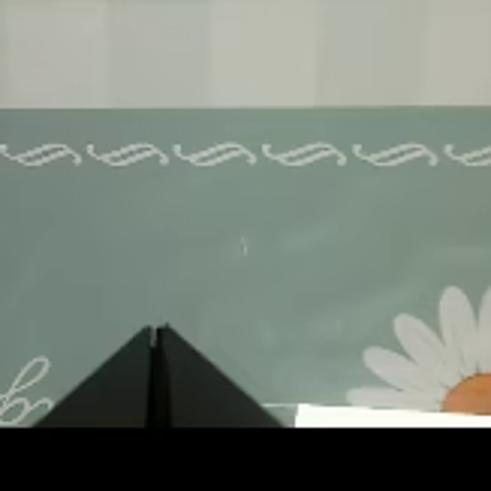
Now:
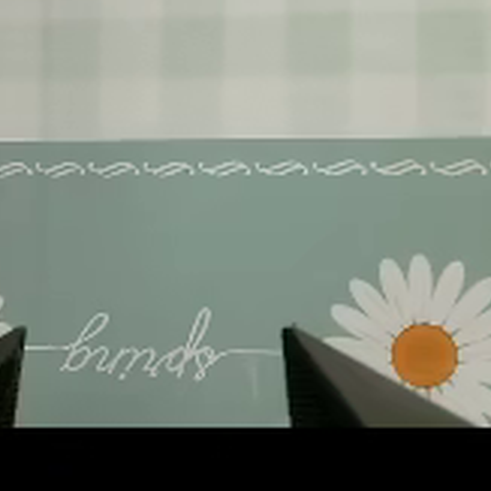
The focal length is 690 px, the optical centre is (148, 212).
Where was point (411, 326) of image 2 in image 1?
[474, 375]
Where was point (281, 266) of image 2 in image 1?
[296, 296]
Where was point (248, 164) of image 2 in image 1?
[250, 148]
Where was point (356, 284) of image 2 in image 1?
[403, 322]
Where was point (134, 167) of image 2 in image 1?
[72, 151]
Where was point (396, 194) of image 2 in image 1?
[476, 194]
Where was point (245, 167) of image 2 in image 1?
[246, 152]
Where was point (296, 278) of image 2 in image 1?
[317, 313]
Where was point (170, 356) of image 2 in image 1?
hidden
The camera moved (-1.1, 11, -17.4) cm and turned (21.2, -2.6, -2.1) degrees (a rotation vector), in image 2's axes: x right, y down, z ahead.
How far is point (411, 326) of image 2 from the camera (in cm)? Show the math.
In image 1: (474, 375)
Lens distortion: small
With the camera's turn undone = (474, 375) rotated by (-21.2, 2.6, 2.1) degrees = (567, 712)
Disparity in y = 712 - 326 = 386 px
Pixels from centre = 712 - 212 = 500 px
Depth = (focal length × move down - pixels from centre × move ahead) / disparity = (690 × 11 - 500 × (-17.4)) / 386 = (7590 - (-8700)) / 386 = 16290 / 386 = 42.2 cm
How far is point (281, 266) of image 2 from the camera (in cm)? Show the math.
In image 1: (296, 296)
Lens distortion: small
With the camera's turn undone = (296, 296) rotated by (-21.2, 2.6, 2.1) degrees = (342, 591)
Disparity in y = 591 - 266 = 325 px
Pixels from centre = 591 - 212 = 379 px
Depth = (focal length × move down - pixels from centre × move ahead) / disparity = (690 × 11 - 379 × (-17.4)) / 325 = (7590 - (-6594.6)) / 325 = 14184.6 / 325 = 43.6 cm
